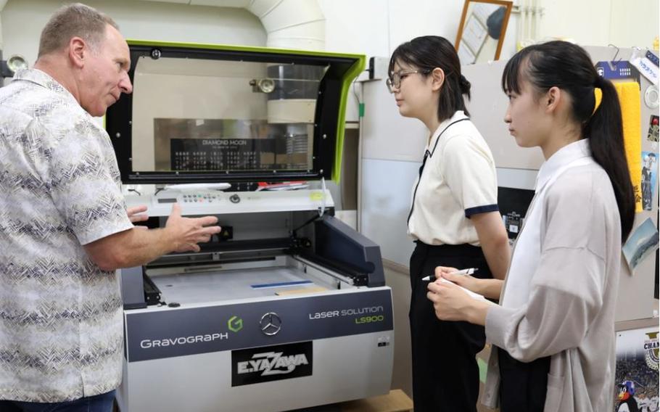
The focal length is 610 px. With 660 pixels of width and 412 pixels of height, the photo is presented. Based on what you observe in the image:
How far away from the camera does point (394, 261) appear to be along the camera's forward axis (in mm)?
2611

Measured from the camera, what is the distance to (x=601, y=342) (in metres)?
1.13

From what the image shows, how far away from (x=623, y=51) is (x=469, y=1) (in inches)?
44.9

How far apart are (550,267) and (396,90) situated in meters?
0.95

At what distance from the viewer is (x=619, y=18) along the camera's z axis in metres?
3.44

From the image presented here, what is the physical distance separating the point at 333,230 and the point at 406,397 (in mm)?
663

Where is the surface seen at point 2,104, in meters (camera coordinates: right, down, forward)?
(-0.65, -0.20, 1.20)

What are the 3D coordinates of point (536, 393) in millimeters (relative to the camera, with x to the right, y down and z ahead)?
(392, 356, 1153)

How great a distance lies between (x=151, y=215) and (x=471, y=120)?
1165mm

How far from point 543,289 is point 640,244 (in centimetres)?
116

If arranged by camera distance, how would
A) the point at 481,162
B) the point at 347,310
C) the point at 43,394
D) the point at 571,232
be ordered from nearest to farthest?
the point at 571,232
the point at 43,394
the point at 481,162
the point at 347,310

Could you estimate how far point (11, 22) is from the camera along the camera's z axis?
241 centimetres

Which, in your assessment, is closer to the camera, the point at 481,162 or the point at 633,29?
the point at 481,162

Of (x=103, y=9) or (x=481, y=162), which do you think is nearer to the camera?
(x=481, y=162)

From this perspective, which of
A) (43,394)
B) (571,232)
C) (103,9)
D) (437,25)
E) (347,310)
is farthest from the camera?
(437,25)

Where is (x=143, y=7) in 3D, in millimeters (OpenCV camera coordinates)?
(-788, -837, 2562)

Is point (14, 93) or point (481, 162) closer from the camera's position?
point (14, 93)

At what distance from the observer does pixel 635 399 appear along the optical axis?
2.07 metres

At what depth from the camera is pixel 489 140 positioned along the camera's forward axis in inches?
82.3

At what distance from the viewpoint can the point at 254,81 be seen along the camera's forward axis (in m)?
2.22

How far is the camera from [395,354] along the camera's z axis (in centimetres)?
268

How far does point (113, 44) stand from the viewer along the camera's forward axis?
1317 mm

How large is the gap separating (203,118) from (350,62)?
564 mm
